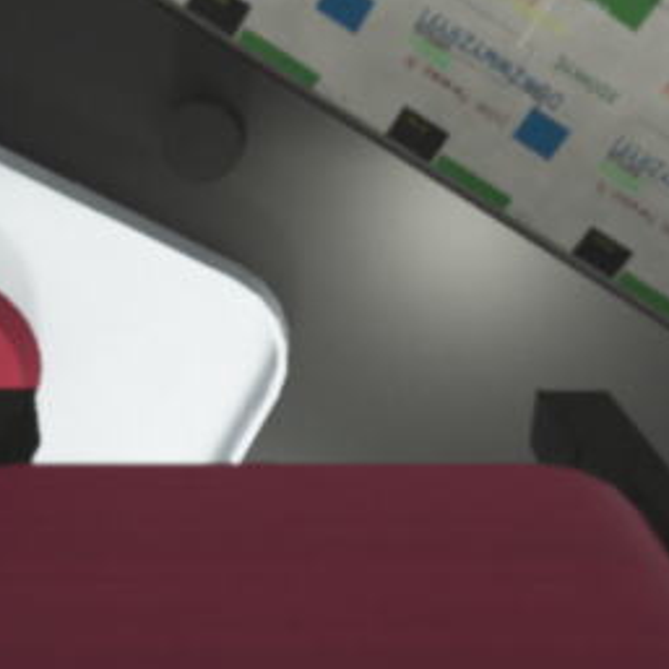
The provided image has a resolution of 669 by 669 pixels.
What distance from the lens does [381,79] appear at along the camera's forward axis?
111.9 centimetres

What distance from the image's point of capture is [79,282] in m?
0.275

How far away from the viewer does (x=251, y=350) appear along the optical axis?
288 mm

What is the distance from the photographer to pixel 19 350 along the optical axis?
26.9 centimetres

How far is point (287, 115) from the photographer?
256 millimetres

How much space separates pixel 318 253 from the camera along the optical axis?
0.907 ft
